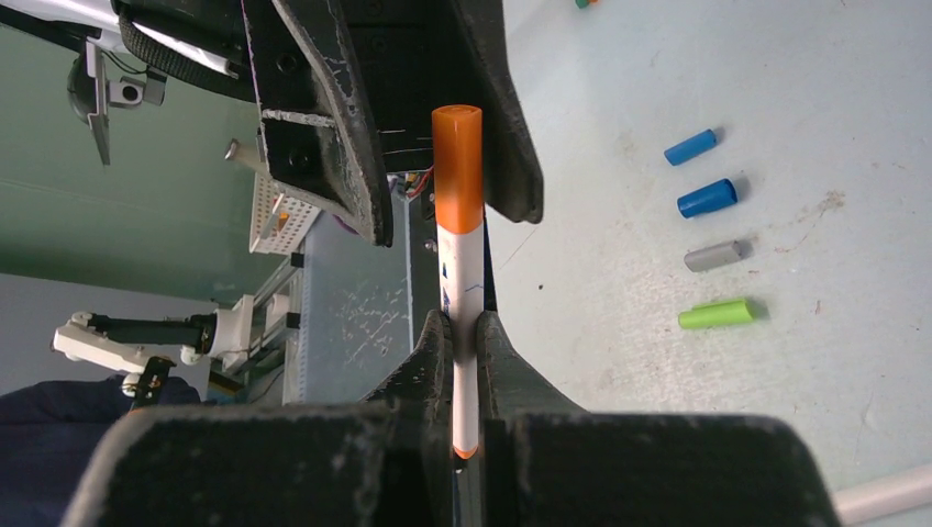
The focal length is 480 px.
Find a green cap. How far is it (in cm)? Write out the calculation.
Location: (729, 312)
Edge pixels: (678, 318), (750, 309)
Size in the image = √((750 - 678)² + (318 - 309)²) = 73 px
True size ≈ 4.1 cm
Distance from the camera = focal length · true size / size in the image = 480 · 4.1 / 73 = 27.0 cm
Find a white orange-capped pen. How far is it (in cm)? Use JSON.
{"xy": [457, 200], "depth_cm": 11.8}
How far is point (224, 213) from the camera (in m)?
1.656
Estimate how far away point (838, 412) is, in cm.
22.7
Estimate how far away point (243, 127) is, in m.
1.361
